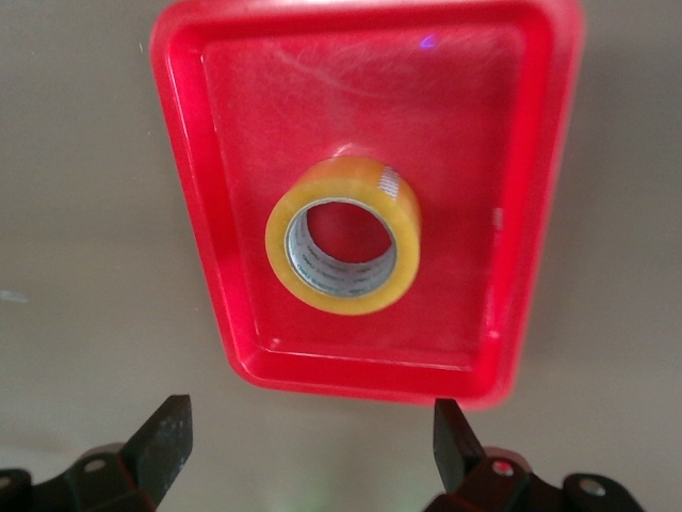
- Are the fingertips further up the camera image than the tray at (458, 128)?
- no
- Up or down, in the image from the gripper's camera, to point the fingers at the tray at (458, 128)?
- up
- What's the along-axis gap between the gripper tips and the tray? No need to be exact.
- 138 mm
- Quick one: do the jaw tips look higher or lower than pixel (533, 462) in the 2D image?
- higher
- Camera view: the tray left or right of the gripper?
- right
